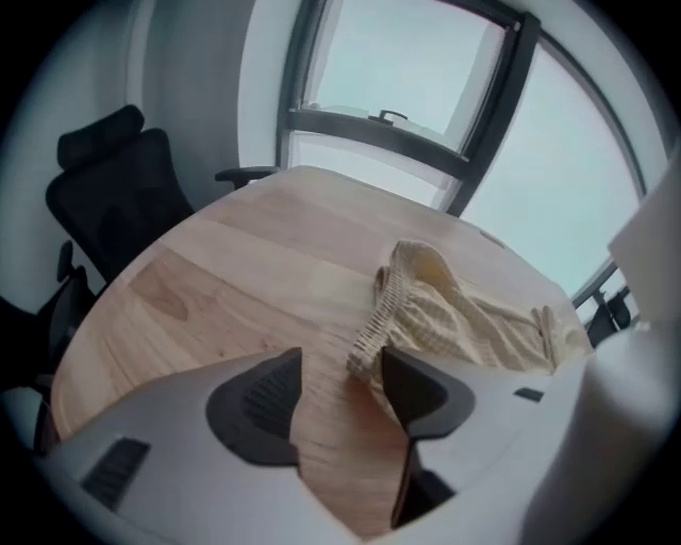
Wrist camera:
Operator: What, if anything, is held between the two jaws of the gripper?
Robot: Nothing appears to be held between the jaws, which are open.
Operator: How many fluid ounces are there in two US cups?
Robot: 16 US fluid ounces
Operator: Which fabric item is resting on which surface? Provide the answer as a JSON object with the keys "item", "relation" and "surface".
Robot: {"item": "pale yellow garment", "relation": "on", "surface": "wooden table"}
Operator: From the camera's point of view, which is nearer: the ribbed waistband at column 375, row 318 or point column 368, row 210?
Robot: the ribbed waistband at column 375, row 318
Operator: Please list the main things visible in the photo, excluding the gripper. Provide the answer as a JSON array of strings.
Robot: ["wooden table", "pale yellow garment", "black office chairs", "dark-framed windows"]
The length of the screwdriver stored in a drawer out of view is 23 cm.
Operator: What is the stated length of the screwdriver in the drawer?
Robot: The stated length of the screwdriver is 23 cm.
